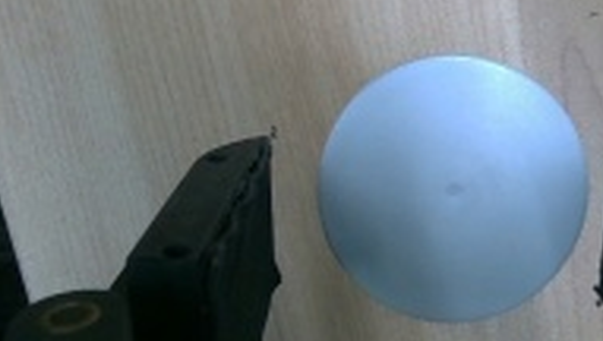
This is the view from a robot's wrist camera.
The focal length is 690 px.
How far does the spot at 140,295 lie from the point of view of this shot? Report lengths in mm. That's 73 millimeters.
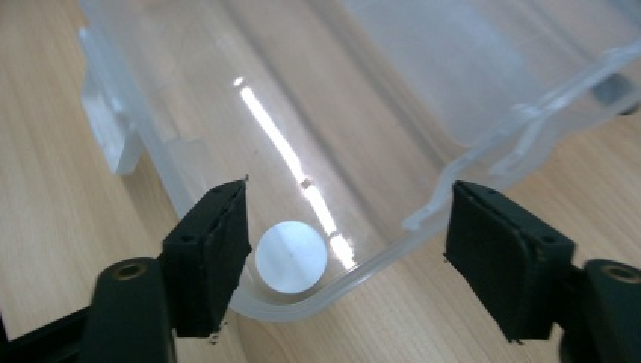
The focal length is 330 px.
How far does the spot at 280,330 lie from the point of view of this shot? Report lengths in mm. That's 220 millimeters.
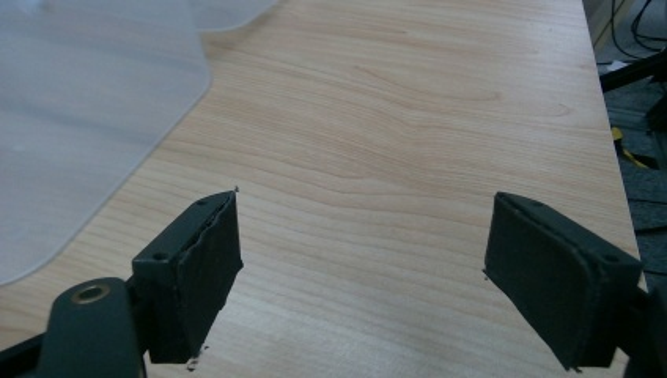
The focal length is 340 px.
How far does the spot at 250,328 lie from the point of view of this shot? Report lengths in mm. That's 134 millimeters.
